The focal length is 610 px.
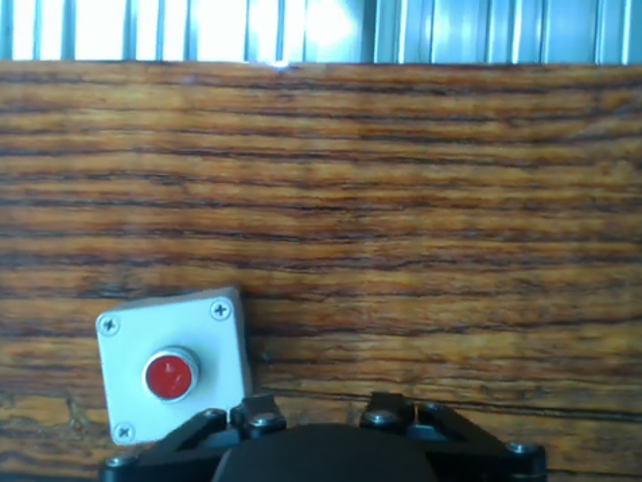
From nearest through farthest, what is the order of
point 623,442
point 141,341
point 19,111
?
point 141,341 → point 19,111 → point 623,442

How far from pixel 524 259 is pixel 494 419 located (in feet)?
0.367

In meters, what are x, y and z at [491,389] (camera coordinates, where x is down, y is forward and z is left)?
(0.102, 0.417, -0.117)

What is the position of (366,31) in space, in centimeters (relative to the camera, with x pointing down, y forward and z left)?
(-13.9, 40.4, -3.1)

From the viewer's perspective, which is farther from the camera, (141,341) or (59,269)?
(59,269)

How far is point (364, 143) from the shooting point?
40.5cm

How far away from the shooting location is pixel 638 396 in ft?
1.379

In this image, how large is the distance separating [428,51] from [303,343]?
21.3cm

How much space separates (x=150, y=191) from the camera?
400mm

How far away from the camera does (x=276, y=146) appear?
1.320 feet

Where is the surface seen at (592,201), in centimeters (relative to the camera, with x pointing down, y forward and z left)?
(-2.7, 41.2, -18.6)

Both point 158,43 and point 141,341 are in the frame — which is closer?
point 141,341

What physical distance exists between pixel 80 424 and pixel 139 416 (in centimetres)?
10.5

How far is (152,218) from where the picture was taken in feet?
1.315

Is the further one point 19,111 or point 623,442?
point 623,442

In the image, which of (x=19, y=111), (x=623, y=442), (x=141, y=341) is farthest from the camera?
(x=623, y=442)

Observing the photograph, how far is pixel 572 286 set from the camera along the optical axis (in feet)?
1.361

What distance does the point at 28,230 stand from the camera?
1.304 ft

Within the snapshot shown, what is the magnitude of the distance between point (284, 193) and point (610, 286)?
0.232 metres

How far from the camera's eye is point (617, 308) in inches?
16.41

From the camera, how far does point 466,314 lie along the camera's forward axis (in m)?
0.413

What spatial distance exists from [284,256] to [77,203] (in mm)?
138
